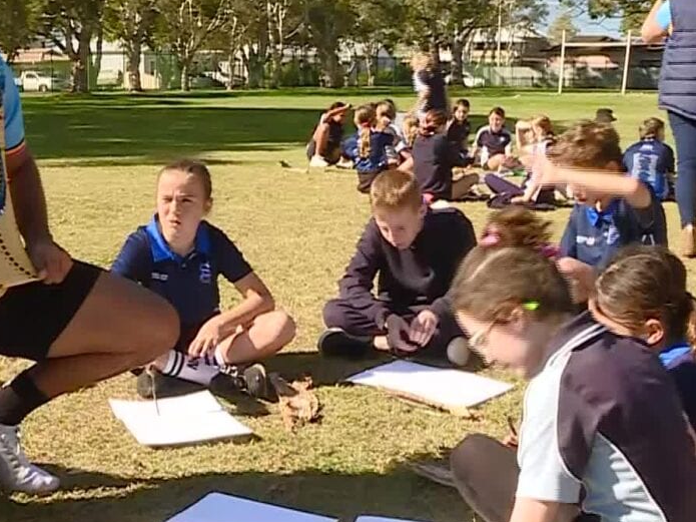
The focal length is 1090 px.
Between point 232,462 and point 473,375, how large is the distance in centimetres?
151

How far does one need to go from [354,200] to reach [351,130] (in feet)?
33.4

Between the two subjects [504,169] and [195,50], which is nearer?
[504,169]

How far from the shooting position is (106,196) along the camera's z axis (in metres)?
11.1

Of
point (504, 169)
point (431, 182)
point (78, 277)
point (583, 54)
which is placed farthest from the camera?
point (583, 54)

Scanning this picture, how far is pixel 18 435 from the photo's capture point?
3.82 metres

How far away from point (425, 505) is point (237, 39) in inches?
2220

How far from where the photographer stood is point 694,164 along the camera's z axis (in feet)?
25.4

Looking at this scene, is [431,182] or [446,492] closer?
[446,492]

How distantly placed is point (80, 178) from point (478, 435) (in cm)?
1042

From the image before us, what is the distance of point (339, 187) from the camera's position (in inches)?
495

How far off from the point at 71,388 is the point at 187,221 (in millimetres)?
1258

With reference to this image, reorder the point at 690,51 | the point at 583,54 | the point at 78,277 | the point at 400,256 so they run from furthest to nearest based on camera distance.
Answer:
the point at 583,54 > the point at 690,51 > the point at 400,256 > the point at 78,277

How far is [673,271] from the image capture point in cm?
300

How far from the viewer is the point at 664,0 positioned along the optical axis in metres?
7.90

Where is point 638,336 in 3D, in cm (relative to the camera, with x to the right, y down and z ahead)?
(75, 20, 298)

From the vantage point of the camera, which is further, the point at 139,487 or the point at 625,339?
the point at 139,487

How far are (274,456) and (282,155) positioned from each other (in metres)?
12.9

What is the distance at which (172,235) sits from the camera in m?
4.83

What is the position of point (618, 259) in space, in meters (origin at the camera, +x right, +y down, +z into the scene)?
(0.72, 0.00, 3.07)

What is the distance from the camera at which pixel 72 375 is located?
3.69 meters

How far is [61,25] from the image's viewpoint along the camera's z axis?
1922 inches

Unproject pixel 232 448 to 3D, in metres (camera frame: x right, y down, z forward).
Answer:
(-0.43, 0.70, 4.08)
